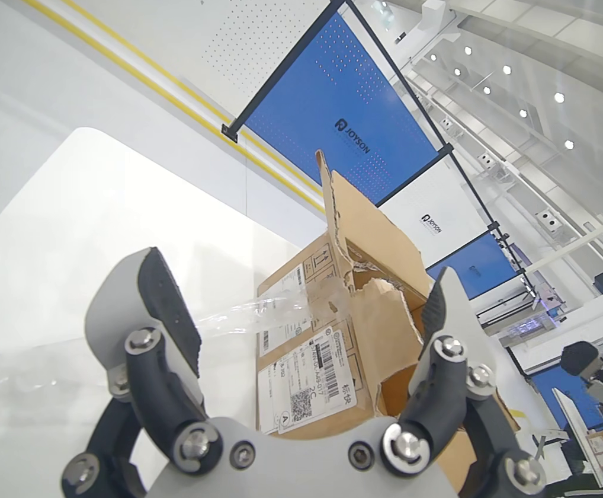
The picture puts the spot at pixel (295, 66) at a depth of 185 centimeters.
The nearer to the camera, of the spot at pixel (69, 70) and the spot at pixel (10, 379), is the spot at pixel (10, 379).
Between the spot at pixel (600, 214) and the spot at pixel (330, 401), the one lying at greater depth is the spot at pixel (600, 214).
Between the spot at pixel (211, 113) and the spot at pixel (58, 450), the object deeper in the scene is the spot at pixel (211, 113).
